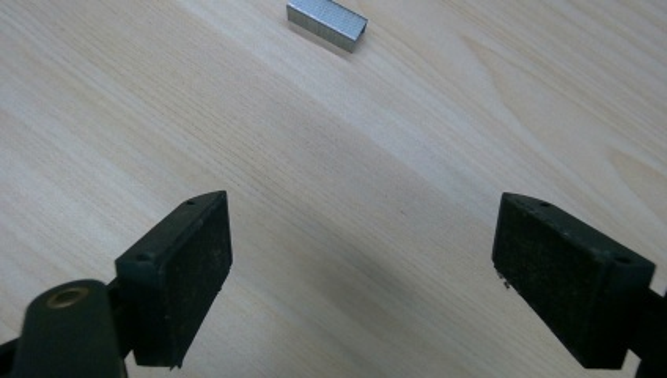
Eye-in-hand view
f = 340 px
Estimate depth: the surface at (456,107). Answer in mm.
About 156 mm
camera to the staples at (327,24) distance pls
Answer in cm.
About 14.6 cm
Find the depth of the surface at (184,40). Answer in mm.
About 151 mm
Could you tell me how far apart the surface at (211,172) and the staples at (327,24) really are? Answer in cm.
About 8.0 cm
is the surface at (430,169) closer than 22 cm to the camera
Yep
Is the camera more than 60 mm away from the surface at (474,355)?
Yep
